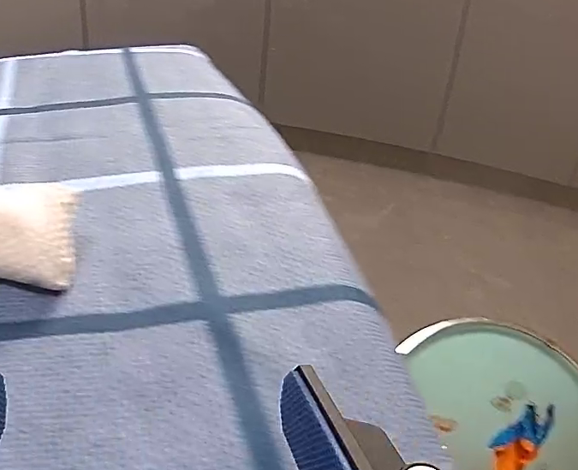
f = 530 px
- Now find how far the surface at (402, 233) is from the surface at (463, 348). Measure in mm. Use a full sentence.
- The estimated distance from the surface at (402, 233) to the surface at (463, 348) is 744 mm.
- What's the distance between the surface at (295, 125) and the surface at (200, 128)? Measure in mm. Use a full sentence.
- A straight line from the surface at (295, 125) to the surface at (200, 128) would be 915 mm long.
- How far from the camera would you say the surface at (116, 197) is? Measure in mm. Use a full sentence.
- The surface at (116, 197) appears at a camera distance of 277 mm.
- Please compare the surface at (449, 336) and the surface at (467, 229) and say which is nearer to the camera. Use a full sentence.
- Of the surface at (449, 336) and the surface at (467, 229), the camera is closer to the surface at (449, 336).
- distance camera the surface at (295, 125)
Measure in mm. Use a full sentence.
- The z-distance from the camera to the surface at (295, 125) is 1236 mm.
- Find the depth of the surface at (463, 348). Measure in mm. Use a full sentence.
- The picture puts the surface at (463, 348) at a depth of 387 mm.
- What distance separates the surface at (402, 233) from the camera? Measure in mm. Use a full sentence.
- The scene depth at the surface at (402, 233) is 1118 mm.
